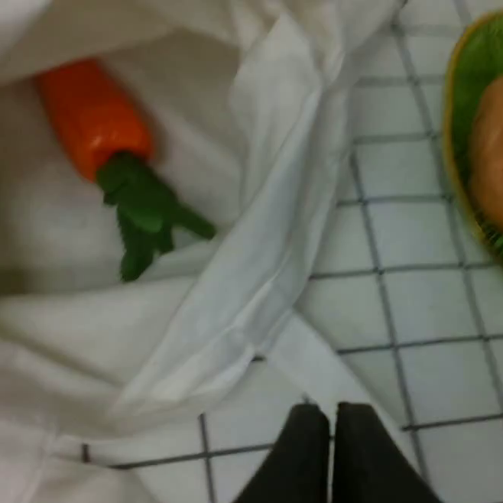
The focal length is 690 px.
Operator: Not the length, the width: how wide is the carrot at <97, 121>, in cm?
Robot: Approximately 3.7 cm
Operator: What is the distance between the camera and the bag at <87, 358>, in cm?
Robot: Approximately 27.9 cm
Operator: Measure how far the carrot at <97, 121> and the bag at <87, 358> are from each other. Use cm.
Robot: Approximately 10.7 cm
